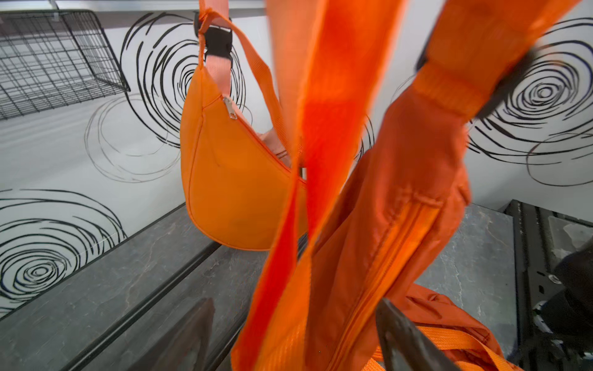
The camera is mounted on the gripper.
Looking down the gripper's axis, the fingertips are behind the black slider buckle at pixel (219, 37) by 278mm.
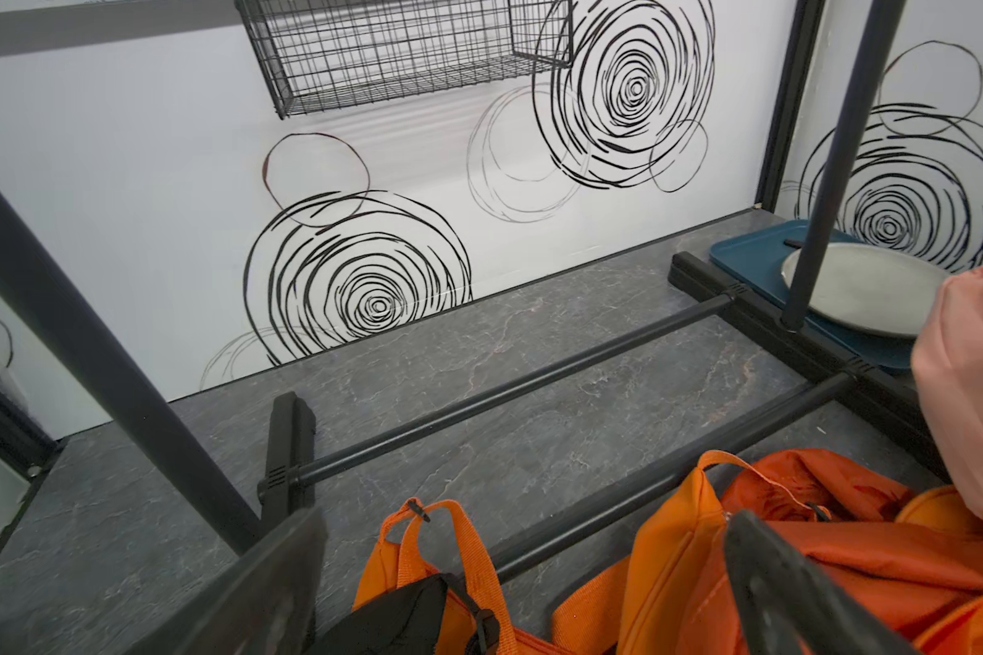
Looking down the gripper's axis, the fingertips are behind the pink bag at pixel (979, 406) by 124mm.
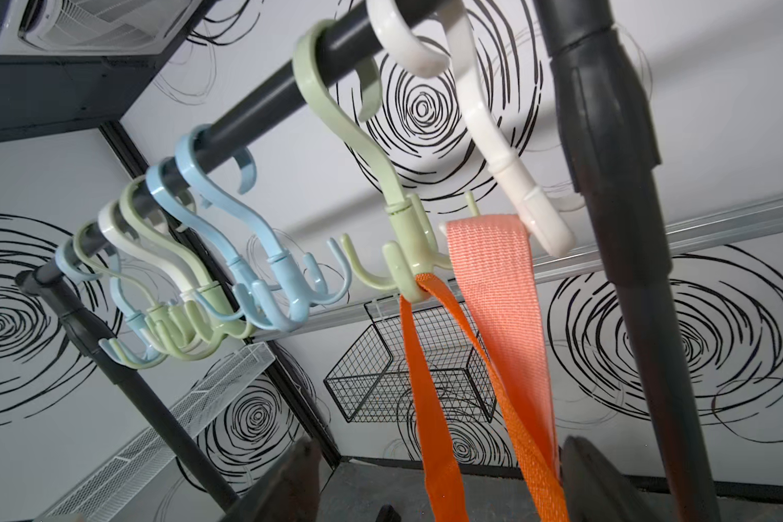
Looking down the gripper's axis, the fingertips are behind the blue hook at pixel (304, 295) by 136mm.
